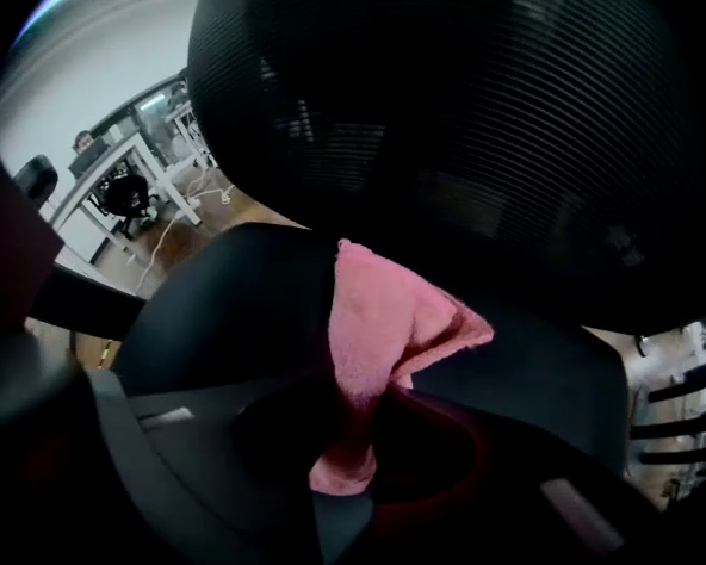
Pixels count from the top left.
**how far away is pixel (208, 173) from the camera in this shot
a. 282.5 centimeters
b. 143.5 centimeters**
b

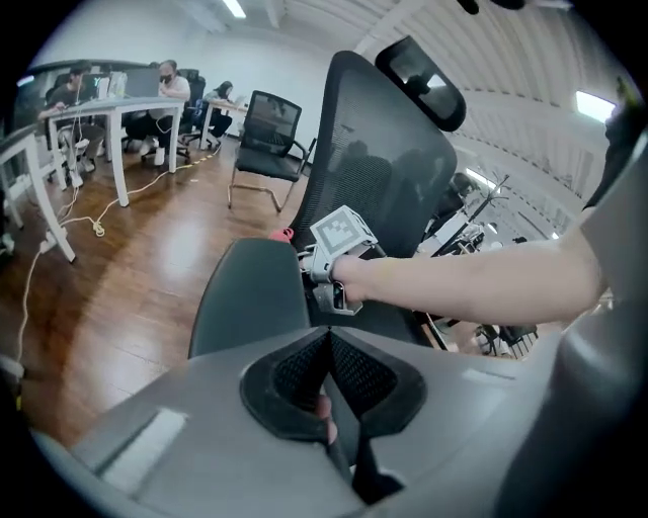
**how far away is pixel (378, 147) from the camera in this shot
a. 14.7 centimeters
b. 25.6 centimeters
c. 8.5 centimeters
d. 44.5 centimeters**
b

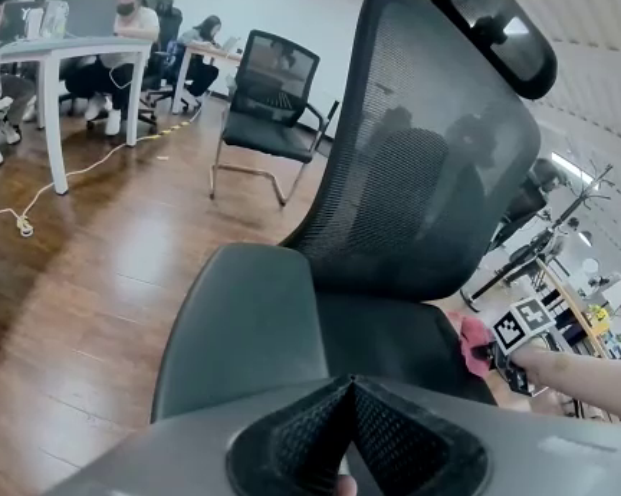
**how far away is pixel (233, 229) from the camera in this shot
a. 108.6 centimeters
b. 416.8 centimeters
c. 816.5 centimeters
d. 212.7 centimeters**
a

